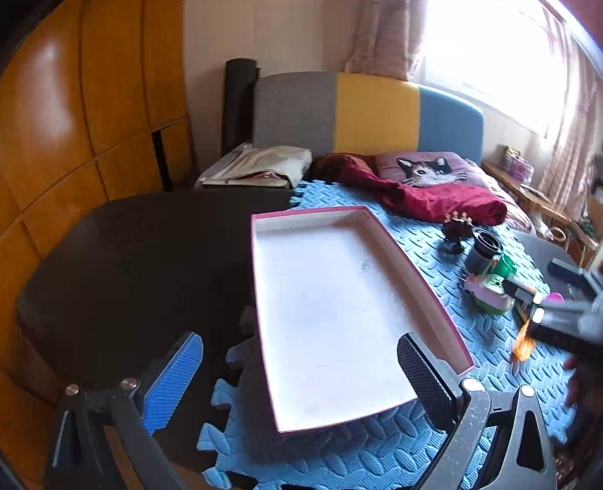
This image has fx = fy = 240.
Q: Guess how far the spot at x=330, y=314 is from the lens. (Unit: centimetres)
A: Estimated at 24.6 cm.
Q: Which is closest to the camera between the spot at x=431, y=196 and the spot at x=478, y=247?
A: The spot at x=478, y=247, by the look of it.
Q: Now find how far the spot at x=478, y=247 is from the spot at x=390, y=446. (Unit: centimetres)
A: About 28.1 cm.
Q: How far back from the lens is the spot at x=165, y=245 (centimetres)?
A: Depth: 37.7 cm.
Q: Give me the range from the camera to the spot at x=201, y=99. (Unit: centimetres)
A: Maybe 113.3 cm.
